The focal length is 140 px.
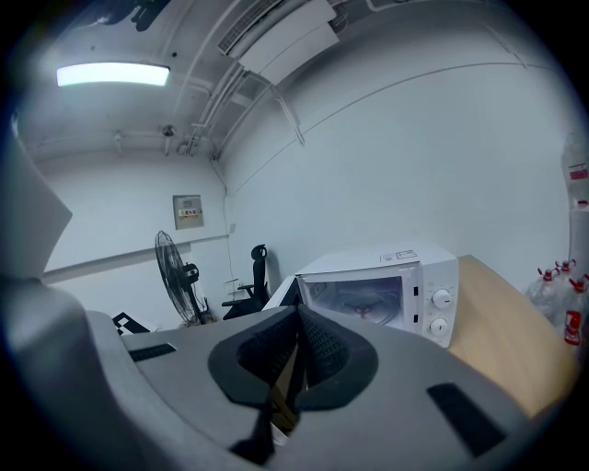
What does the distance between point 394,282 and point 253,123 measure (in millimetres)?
2558

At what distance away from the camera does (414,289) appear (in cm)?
26.9

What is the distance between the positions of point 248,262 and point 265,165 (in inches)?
59.95

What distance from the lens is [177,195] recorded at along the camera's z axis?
189.0 cm

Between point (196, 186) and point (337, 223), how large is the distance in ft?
8.188

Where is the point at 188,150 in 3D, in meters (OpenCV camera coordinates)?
(-1.984, -1.579, 1.936)

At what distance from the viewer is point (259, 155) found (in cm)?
177.0

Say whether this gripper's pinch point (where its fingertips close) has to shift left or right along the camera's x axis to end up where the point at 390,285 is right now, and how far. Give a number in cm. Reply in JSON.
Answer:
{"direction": "right", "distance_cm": 43.3}

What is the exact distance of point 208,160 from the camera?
2315mm

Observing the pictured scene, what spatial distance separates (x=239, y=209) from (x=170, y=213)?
117.3 cm

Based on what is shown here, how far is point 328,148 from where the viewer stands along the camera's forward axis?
1.175 metres

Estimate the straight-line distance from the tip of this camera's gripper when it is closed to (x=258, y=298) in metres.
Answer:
1.640

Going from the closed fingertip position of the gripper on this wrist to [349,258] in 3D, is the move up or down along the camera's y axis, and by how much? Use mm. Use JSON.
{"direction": "down", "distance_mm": 30}

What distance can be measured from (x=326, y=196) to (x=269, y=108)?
160.6cm

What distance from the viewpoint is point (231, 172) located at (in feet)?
7.466

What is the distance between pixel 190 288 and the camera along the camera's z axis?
1021 millimetres

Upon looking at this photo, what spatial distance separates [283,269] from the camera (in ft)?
5.827

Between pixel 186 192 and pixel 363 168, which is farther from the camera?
pixel 186 192

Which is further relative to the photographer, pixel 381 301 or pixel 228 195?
pixel 228 195

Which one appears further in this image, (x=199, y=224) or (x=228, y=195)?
(x=228, y=195)

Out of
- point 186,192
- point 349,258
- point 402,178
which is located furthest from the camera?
point 186,192

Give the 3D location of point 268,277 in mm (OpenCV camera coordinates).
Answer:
(-418, 615, 2011)

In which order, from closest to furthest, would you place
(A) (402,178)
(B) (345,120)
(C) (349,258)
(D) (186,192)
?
(C) (349,258), (A) (402,178), (B) (345,120), (D) (186,192)

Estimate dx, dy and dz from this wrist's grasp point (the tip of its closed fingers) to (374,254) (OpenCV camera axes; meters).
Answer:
(0.267, 0.008, 0.323)

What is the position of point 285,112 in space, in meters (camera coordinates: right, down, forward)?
(-0.125, -1.472, 1.335)

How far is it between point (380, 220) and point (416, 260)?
2.823 feet

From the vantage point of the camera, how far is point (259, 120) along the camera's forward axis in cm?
168.5
